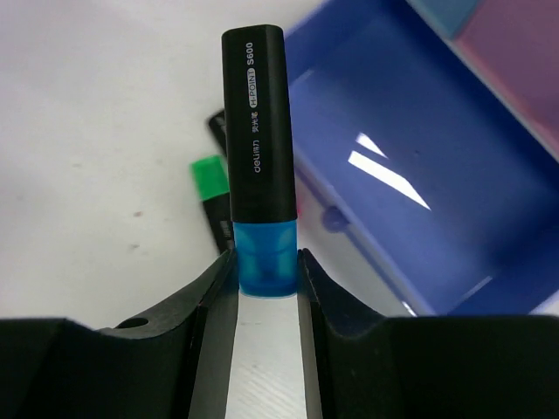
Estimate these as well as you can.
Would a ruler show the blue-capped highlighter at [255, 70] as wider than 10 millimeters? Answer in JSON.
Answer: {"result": true}
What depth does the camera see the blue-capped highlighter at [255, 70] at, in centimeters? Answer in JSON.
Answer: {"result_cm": 12.5}
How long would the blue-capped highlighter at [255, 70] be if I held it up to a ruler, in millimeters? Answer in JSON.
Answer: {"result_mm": 101}
